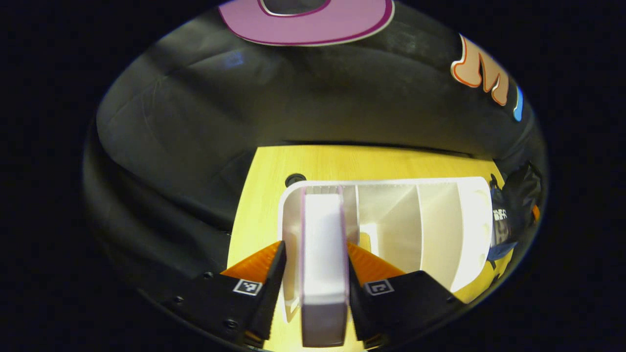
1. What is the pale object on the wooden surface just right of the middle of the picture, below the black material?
A white bin with compartments
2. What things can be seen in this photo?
Gripper jaws, a pale box-like object, a white divided container, a wooden surface, black material with colourful shapes
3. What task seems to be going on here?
The gripper seems to be picking up a box-like object from a divided container or placing it there.
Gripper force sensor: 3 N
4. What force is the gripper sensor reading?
3 N
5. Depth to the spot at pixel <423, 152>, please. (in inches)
~16.5 inches
